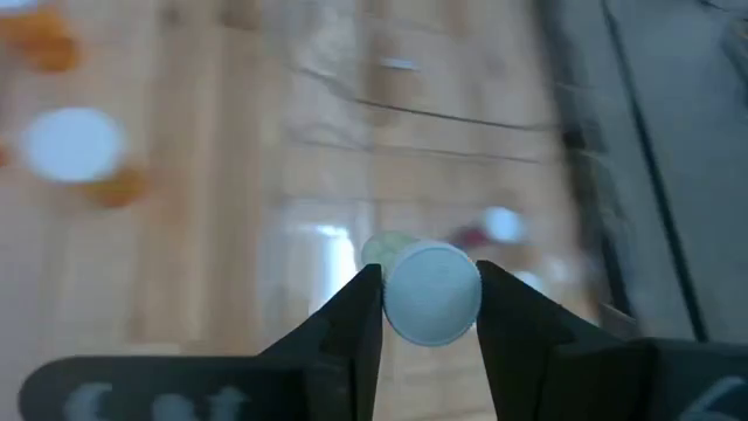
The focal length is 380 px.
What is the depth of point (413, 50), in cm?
39.4
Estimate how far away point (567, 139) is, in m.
0.433
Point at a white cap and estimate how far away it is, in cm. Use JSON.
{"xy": [431, 291], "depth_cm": 9.4}
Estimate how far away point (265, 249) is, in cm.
29.2
